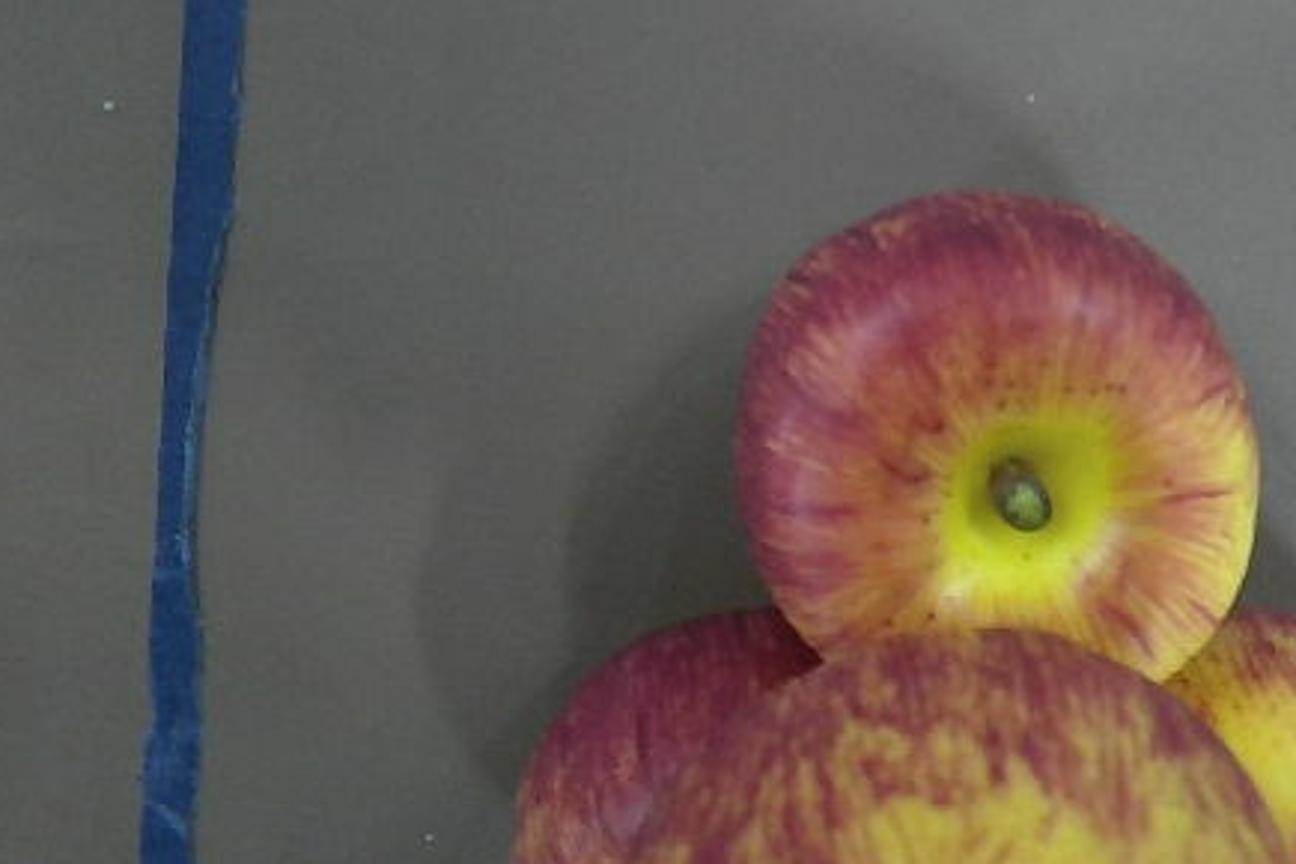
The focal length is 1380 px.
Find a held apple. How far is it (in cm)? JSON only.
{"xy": [951, 847], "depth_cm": 12.2}
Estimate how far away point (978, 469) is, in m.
0.169
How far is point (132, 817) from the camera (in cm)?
23.9
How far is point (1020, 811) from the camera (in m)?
0.124
